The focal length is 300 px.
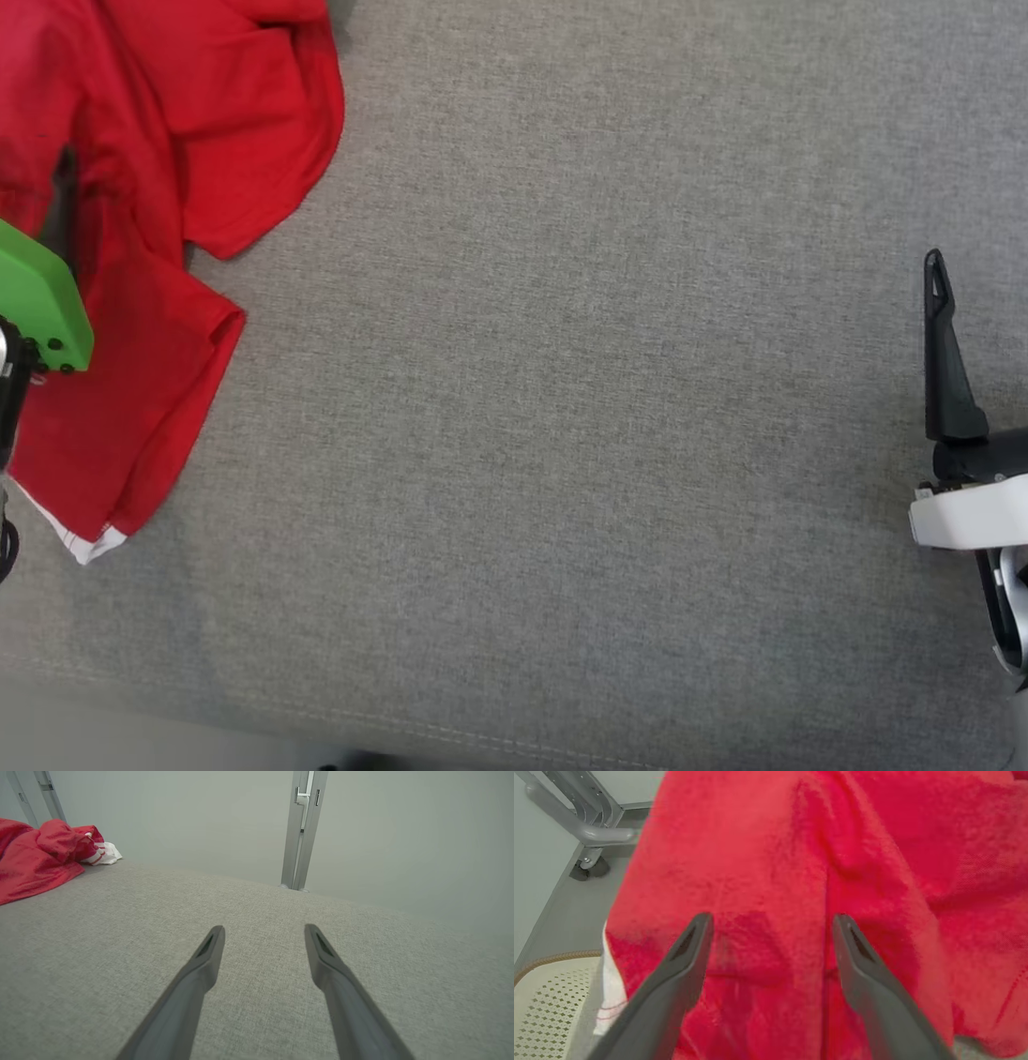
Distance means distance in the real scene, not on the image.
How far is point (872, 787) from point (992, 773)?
4.7 centimetres

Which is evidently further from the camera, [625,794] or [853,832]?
[625,794]

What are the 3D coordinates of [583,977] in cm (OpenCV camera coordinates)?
(-33.0, 10.9, 50.7)

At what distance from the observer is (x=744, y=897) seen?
10.4cm

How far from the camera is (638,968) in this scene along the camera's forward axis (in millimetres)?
145

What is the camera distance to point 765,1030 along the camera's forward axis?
108 millimetres

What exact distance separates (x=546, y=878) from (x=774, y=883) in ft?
2.38

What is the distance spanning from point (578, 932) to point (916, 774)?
76.6 centimetres

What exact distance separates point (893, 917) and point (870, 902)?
0.01m

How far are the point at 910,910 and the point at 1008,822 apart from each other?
59 millimetres

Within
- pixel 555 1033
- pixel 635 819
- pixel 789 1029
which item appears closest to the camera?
pixel 789 1029

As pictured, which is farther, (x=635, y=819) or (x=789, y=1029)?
(x=635, y=819)

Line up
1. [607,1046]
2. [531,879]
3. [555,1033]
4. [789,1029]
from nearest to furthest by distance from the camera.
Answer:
[607,1046] → [789,1029] → [555,1033] → [531,879]

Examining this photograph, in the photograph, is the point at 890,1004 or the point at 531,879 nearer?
the point at 890,1004

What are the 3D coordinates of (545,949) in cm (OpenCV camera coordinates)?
(-52.4, 8.0, 66.5)

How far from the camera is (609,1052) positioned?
0.06 meters

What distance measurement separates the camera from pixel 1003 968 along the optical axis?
0.13 metres

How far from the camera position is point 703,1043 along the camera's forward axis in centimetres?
11.1

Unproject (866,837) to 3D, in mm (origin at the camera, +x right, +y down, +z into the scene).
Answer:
(37, -31, 114)

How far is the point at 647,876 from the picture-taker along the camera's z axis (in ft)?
0.41

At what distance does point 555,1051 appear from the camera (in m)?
0.51

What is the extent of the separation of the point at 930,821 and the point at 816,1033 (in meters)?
0.10

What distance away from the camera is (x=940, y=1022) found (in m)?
0.11
